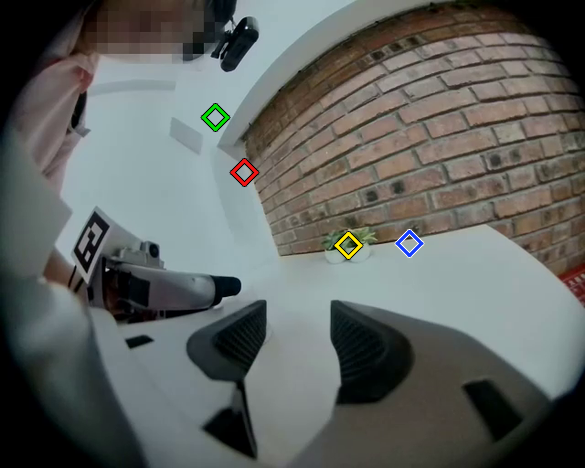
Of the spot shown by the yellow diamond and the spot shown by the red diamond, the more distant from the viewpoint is the spot shown by the red diamond.
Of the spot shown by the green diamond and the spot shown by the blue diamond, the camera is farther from the spot shown by the green diamond.
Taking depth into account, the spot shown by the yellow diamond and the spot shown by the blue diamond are 17 centimetres apart.
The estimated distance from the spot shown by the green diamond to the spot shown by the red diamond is 35 centimetres.
